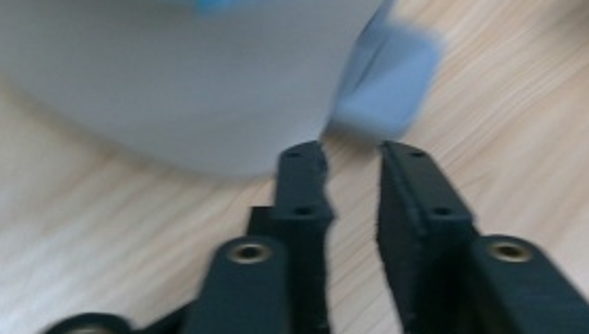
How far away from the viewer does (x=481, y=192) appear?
0.721 feet

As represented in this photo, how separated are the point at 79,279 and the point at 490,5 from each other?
29.1 centimetres

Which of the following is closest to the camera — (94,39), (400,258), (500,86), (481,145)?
(400,258)

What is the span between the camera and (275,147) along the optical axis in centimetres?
19.2

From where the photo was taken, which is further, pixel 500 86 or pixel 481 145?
pixel 500 86

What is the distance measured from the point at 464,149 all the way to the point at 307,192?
0.17 meters

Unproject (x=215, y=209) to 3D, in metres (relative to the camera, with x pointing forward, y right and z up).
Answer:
(0.199, -0.033, -0.018)

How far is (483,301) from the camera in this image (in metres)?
0.07

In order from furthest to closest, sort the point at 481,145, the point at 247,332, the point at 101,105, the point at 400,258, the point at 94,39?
1. the point at 481,145
2. the point at 101,105
3. the point at 94,39
4. the point at 400,258
5. the point at 247,332

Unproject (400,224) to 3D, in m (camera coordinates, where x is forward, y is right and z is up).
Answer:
(0.092, 0.021, -0.012)

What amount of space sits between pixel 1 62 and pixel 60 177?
5.0 cm

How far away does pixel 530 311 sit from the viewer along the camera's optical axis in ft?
0.20

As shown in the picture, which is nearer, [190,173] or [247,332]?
[247,332]

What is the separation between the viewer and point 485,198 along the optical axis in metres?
0.22

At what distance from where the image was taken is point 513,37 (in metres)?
0.29

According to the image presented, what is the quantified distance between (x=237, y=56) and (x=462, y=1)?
22.3 cm

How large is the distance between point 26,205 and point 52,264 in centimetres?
3.0

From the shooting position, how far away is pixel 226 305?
0.07 metres

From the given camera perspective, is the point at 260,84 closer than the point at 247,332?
No

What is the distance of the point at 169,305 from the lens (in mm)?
174

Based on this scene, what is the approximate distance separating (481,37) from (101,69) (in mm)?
228

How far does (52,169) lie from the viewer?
0.20 meters

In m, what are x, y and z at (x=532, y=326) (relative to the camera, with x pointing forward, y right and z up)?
(0.057, 0.031, -0.021)
